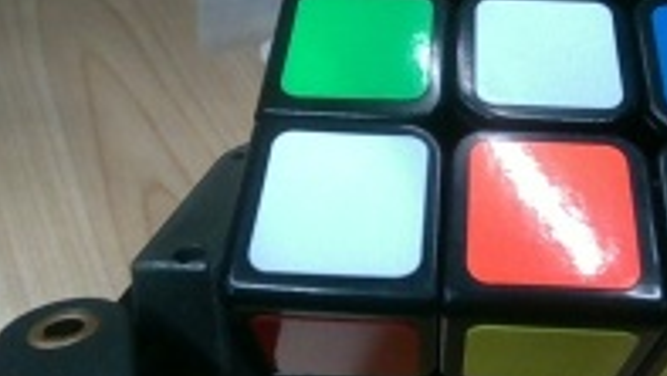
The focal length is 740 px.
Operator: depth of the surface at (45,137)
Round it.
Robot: 19 cm, roughly.
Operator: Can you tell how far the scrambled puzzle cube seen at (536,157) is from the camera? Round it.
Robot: Estimated at 6 cm.
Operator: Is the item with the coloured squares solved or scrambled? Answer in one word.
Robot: Scrambled
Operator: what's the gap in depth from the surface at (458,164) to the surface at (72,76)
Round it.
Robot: That's about 14 cm.
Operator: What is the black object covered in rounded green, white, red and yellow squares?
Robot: A Rubik's-style puzzle cube
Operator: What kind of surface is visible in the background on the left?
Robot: Light wood-grain surface
